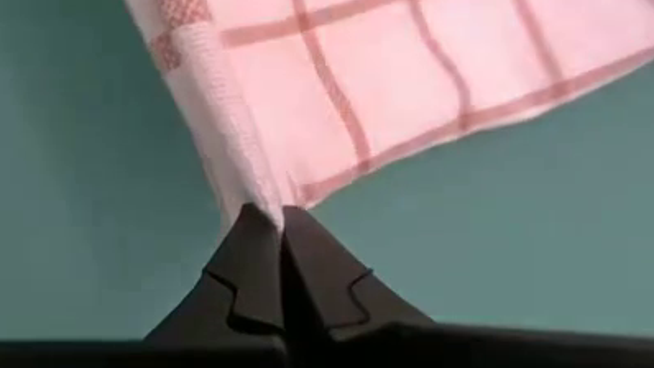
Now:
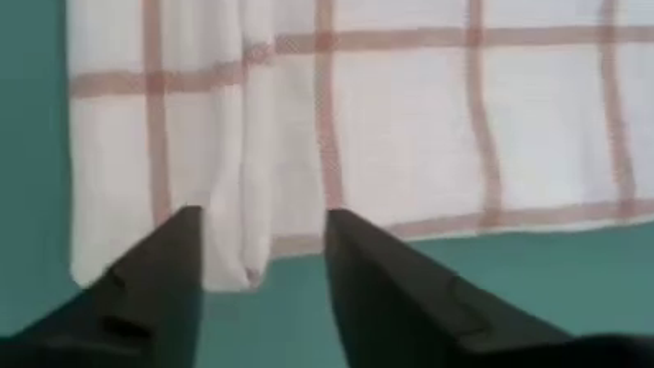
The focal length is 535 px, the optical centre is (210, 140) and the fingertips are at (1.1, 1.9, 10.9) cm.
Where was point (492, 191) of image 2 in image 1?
[463, 99]
